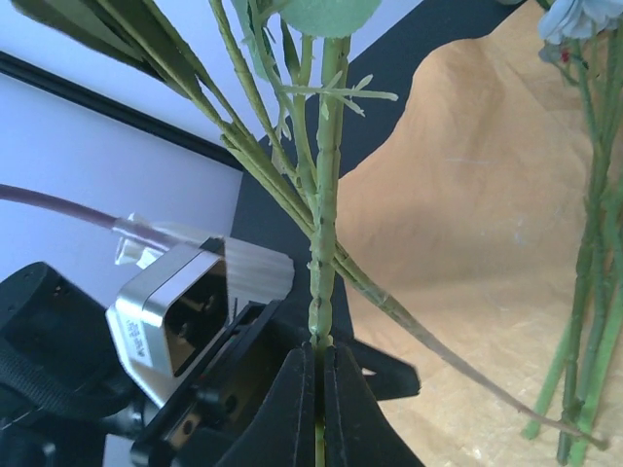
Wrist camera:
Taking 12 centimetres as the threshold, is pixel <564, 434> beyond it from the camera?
Yes.
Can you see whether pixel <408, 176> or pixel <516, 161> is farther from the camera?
Pixel <408, 176>.
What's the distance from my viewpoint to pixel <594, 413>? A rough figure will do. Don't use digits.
Twenty-three centimetres.
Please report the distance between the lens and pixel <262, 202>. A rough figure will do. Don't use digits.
Seventy-six centimetres.
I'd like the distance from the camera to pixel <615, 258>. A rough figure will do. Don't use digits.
Twenty-three centimetres.
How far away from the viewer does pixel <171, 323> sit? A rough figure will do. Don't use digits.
Fourteen centimetres.
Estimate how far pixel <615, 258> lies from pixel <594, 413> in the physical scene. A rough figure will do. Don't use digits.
Ten centimetres.
